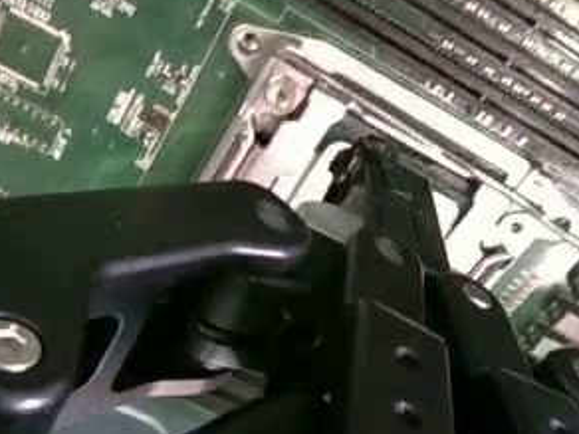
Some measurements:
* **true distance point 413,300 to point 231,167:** 9.8 cm
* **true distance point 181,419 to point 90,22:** 12.7 cm
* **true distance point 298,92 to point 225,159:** 2.6 cm
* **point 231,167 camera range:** 19.9 cm
